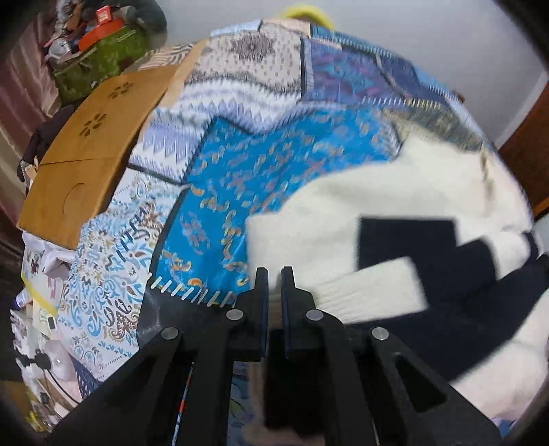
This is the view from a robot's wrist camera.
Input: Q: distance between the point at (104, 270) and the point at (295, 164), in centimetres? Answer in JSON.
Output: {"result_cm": 21.2}
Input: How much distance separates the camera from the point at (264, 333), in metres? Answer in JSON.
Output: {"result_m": 0.075}
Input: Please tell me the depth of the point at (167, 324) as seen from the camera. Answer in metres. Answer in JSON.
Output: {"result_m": 0.143}
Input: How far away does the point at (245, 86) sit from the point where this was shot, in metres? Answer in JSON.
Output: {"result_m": 0.308}
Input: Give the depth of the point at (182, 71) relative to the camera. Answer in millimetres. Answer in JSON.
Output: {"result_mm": 339}
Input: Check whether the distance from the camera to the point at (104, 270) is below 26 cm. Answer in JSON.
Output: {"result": true}
